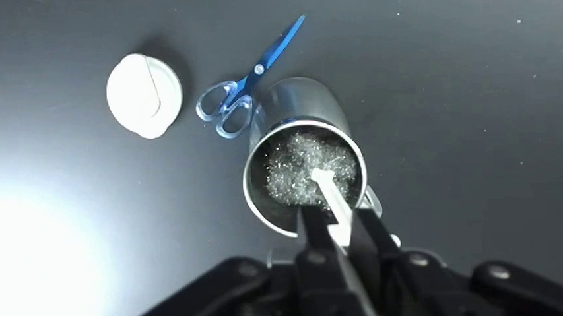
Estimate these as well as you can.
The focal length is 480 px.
The span of the white round disc at (146,92) from edge to edge is 88 millimetres.
From the viewpoint of this photo, the white round disc at (146,92) is 550 millimetres away.
